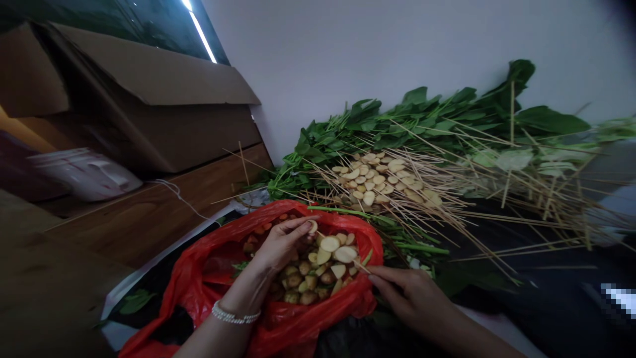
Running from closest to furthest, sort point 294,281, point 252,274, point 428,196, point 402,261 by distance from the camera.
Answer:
point 252,274
point 294,281
point 402,261
point 428,196

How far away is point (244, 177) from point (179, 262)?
339mm

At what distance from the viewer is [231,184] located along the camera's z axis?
513 millimetres

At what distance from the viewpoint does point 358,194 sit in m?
0.375

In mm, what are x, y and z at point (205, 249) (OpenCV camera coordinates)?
(-226, 173, 296)

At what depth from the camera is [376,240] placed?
0.270 m

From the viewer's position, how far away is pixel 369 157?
16.36 inches

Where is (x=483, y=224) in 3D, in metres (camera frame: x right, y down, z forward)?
(0.368, 0.132, 0.357)

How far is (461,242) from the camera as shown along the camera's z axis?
33.0cm

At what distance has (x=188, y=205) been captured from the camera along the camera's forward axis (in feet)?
1.335

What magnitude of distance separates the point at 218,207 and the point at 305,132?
0.410 m

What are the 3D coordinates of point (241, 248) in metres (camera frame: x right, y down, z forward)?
(-0.184, 0.199, 0.347)

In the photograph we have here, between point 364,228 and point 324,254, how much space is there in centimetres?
10.0

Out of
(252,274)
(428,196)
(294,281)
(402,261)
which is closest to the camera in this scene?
(252,274)

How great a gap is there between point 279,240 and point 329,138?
379 mm

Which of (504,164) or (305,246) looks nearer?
(305,246)

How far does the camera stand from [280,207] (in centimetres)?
38.4

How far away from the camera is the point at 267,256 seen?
240 millimetres

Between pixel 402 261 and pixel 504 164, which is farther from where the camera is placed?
pixel 504 164

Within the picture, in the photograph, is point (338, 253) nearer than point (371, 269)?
No

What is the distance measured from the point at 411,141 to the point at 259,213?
19.43 inches

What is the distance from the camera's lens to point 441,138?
0.435 metres

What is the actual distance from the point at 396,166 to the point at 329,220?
246 mm
